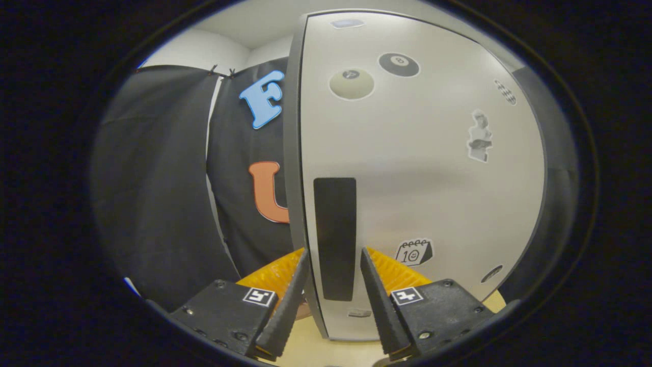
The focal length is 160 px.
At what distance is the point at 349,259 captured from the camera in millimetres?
136

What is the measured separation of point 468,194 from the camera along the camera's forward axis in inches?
4.33

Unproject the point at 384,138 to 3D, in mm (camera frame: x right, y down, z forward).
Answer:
(43, -43, 123)

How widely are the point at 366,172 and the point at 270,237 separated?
29.05 inches

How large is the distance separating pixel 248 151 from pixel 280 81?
1.562 feet

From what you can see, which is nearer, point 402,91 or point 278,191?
point 402,91

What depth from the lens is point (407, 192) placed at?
4.84 inches

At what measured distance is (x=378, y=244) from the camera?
0.131 meters

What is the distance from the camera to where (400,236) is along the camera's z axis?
0.128 m

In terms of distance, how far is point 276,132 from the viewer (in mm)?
700

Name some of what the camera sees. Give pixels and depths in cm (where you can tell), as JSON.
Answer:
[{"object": "shoe cabinet door", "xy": [423, 168], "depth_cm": 11.8}, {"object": "black vertical handle strip", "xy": [334, 224]}]

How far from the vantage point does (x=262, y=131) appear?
2.318ft

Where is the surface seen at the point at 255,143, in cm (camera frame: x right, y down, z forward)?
(-35.9, -22.9, 70.7)

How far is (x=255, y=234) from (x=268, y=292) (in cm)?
77.6

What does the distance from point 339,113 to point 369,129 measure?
0.030 meters

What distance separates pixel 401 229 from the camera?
127 millimetres

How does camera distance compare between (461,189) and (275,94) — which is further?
(275,94)
